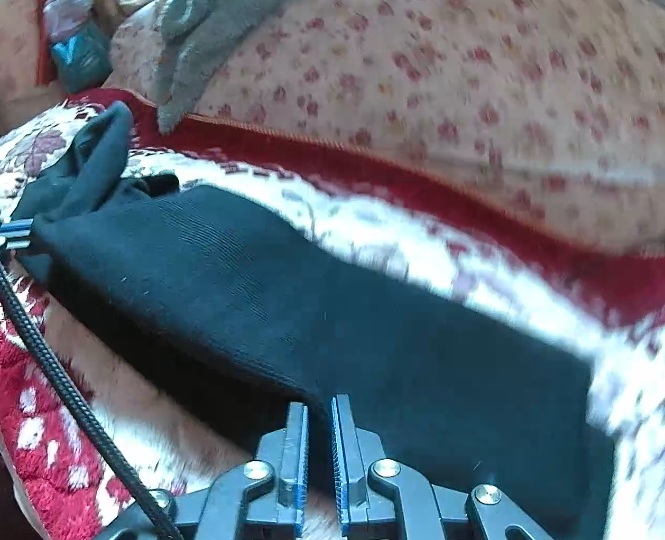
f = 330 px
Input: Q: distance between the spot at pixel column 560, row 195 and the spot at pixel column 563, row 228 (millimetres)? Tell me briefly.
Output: Roughly 42 mm in a straight line.
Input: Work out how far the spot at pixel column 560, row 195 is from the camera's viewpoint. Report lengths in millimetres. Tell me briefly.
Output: Its depth is about 328 mm.
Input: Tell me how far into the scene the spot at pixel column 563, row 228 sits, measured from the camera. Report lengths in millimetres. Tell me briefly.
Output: Roughly 336 mm.
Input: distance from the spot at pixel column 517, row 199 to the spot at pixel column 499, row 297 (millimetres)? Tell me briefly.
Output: Straight line: 193 mm.
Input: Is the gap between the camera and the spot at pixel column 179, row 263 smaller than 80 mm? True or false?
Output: False.
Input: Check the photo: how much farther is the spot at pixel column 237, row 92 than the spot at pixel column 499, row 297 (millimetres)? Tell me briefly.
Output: 257 mm farther.
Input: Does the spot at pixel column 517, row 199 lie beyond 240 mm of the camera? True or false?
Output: True.
